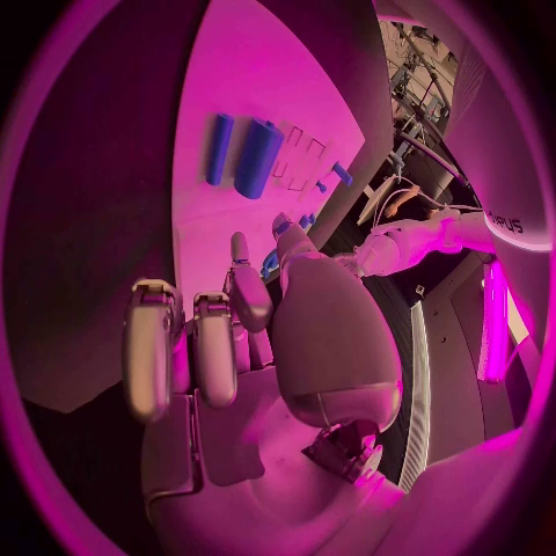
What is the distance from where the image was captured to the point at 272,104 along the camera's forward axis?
115 millimetres

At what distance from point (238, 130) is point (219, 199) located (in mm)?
65

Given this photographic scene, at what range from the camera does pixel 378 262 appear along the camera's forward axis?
0.38 meters

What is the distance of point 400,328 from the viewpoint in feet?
5.58

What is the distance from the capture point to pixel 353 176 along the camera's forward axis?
1.342 feet

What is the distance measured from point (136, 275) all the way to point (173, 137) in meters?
0.13

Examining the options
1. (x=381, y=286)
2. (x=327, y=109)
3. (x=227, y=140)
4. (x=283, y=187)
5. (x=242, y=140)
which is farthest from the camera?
(x=381, y=286)

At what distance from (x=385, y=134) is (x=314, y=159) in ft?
1.30

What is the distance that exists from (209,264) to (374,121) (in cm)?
43.4

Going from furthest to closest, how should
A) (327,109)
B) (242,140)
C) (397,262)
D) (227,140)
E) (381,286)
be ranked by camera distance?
(381,286), (397,262), (327,109), (242,140), (227,140)

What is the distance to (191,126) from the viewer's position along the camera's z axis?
88mm

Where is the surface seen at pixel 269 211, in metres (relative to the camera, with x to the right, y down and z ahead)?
(-0.008, -0.087, 0.247)

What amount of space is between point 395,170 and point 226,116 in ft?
5.02

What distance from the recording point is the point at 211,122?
3.75 inches

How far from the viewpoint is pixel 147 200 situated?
0.336 ft

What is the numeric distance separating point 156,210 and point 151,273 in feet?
0.24

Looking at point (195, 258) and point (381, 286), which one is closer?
point (195, 258)

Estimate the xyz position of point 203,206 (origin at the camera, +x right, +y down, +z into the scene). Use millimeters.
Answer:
(-76, -61, 151)

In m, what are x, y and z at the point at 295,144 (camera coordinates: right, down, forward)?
(0.026, -0.126, 0.157)

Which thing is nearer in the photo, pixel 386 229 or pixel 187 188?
pixel 187 188

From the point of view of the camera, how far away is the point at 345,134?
22.5 centimetres

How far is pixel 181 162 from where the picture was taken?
0.10m

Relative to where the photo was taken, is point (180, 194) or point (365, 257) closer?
point (180, 194)
